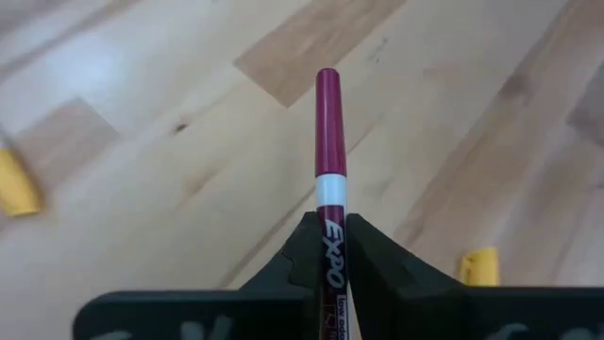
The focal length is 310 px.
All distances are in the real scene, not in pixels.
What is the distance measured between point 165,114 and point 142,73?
0.032 meters

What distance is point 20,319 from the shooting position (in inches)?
5.02

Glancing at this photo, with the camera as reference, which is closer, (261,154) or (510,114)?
(261,154)

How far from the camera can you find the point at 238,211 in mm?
152

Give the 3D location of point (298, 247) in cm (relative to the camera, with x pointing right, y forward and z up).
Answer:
(-0.1, 7.8, -1.9)

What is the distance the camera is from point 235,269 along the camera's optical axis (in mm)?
142

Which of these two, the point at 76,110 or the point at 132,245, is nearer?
the point at 132,245

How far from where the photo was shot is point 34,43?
17.6cm

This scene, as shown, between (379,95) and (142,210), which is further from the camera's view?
(379,95)

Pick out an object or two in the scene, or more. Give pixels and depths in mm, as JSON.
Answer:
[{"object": "maroon marker", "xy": [328, 161], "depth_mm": 101}]

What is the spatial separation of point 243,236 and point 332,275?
0.232ft

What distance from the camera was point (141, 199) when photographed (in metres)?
0.150

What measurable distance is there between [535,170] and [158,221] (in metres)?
0.208

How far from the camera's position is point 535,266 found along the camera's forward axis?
0.155 meters

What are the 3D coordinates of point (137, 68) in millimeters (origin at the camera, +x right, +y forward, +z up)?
(-96, 176, 60)

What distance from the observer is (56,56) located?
6.85 inches

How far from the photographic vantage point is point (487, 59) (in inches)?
7.99

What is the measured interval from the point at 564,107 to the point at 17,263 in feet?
1.020
